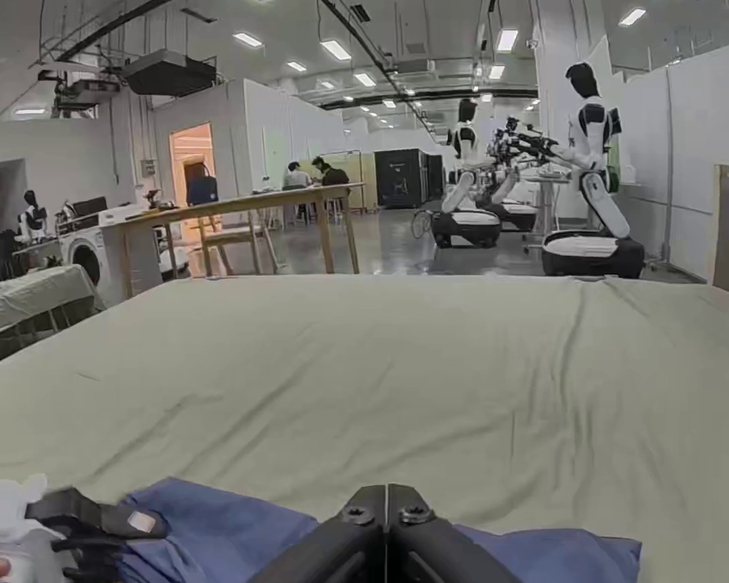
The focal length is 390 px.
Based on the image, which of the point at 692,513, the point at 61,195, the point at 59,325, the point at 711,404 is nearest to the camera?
the point at 692,513

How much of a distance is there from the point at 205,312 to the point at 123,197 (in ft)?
25.765

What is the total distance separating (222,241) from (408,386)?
309.2 cm

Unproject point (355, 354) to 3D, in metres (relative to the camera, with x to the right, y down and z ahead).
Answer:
(-0.016, 0.110, 0.666)

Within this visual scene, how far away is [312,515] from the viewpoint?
32.1cm

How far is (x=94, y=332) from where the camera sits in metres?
0.954

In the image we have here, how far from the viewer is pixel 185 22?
6.574 meters

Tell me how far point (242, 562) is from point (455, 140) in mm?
3942

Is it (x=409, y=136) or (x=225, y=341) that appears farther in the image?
(x=409, y=136)

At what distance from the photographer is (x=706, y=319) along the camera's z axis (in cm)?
63.4

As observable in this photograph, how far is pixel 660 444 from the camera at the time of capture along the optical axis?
336mm

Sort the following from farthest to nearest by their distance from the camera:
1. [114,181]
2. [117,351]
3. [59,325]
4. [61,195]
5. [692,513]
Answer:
[114,181] > [61,195] > [59,325] > [117,351] > [692,513]

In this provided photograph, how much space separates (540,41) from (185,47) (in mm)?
6888

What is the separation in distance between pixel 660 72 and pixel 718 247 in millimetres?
2742

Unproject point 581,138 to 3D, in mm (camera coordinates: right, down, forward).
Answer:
(1391, -1031, 2142)

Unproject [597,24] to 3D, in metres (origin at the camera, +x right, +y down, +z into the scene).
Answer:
(3.403, -4.160, 4.235)

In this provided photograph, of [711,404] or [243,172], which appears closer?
[711,404]

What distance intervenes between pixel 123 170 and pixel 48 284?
6689 millimetres

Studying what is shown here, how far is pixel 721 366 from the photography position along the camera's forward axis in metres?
0.452

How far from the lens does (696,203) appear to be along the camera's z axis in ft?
7.133

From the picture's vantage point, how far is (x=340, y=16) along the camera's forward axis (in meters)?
5.300

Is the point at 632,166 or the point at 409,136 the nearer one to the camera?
the point at 632,166

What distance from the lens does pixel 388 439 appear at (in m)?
0.428
